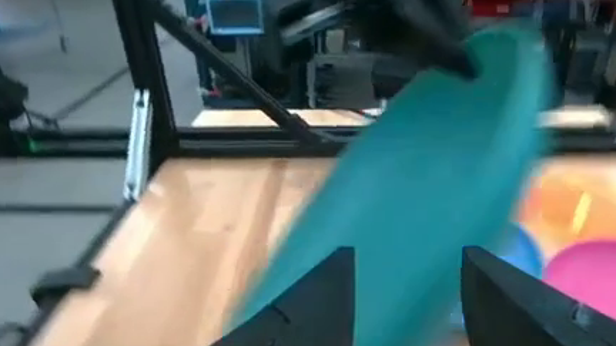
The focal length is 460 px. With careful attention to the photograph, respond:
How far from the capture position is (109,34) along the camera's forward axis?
183.84 inches

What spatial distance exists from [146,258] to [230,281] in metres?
0.103

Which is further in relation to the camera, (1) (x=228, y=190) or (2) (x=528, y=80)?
(1) (x=228, y=190)

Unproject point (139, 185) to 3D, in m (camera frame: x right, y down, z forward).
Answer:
(-0.214, 0.017, 0.621)

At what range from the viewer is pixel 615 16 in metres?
2.882

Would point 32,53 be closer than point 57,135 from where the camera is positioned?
No

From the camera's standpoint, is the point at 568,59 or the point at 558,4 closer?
the point at 568,59

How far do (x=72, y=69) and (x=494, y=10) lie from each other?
11.240 ft

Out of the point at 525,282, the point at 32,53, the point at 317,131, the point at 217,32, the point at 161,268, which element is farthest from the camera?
the point at 32,53

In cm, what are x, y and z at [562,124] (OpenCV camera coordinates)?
(41.2, -7.9, 70.4)

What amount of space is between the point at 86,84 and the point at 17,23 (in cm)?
132.7

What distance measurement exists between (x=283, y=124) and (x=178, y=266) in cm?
26.2

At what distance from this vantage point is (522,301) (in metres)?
0.071

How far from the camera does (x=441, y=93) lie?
0.290 meters

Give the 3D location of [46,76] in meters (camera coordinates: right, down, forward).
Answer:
(-1.937, -0.721, 3.698)

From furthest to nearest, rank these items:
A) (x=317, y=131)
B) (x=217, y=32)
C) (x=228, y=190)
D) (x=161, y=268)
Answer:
(x=217, y=32) > (x=317, y=131) > (x=228, y=190) > (x=161, y=268)

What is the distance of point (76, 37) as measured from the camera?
15.095 feet

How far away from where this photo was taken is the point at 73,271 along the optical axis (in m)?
0.488

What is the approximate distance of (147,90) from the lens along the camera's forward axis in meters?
0.650

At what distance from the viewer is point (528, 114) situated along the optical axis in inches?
6.14

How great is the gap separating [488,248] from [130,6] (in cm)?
58.0

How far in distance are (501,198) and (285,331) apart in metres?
0.098

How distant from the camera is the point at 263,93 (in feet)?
2.132
